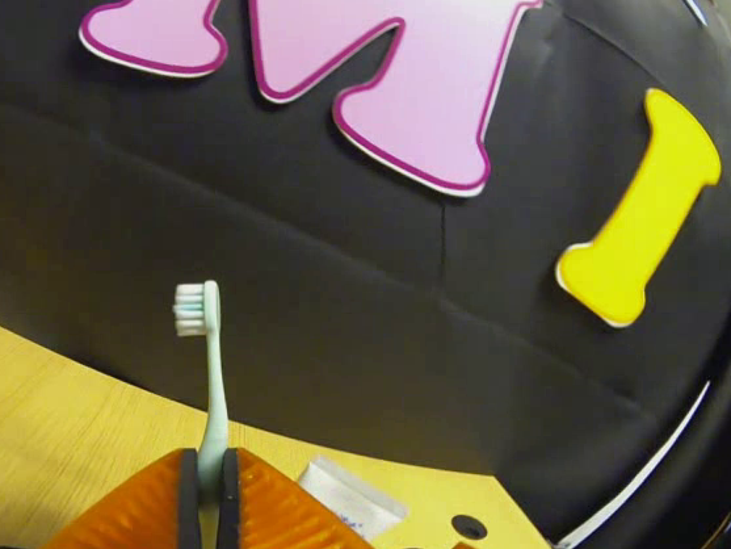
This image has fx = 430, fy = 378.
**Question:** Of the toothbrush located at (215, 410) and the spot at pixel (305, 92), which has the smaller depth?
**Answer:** The toothbrush located at (215, 410)

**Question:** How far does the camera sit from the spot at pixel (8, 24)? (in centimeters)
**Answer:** 19.6 cm

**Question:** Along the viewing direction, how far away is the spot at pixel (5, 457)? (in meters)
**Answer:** 0.204 m

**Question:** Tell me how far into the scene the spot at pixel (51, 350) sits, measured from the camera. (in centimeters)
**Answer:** 36.6 cm

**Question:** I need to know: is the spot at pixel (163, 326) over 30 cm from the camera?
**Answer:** Yes

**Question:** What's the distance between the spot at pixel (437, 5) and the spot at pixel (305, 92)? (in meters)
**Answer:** 0.163 m

